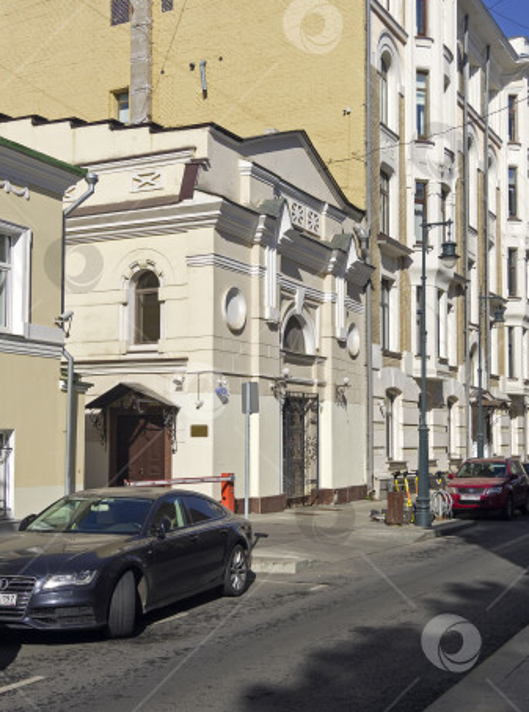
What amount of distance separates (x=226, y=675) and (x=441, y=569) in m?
7.84

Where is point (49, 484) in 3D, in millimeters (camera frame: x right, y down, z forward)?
(-3496, 2085, 17549)

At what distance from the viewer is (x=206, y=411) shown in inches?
917

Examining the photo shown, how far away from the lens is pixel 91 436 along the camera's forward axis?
80.4 feet

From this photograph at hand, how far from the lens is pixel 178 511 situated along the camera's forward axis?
12.0 metres

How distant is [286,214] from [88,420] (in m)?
6.87

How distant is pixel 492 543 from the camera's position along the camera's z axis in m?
20.6

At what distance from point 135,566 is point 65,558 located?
75 cm

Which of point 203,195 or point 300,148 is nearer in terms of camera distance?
point 203,195

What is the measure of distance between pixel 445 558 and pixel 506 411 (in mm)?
32543

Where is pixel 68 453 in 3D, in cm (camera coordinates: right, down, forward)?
(-320, 158, 1759)

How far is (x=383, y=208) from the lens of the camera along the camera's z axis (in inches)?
1361

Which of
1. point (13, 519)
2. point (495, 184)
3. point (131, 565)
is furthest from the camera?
point (495, 184)

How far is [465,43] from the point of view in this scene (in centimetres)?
4259

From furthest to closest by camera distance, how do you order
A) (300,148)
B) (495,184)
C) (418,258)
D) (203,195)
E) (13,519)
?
(495,184) → (418,258) → (300,148) → (203,195) → (13,519)

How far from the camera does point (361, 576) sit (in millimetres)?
15171

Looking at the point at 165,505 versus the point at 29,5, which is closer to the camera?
the point at 165,505

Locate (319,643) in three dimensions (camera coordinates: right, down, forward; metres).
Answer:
(0.51, 2.62, 9.90)

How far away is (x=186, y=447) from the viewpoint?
23.4 meters

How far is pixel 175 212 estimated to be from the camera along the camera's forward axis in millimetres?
23532

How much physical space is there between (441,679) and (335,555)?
922 cm

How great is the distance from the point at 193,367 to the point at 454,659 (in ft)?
48.8

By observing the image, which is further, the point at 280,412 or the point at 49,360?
the point at 280,412
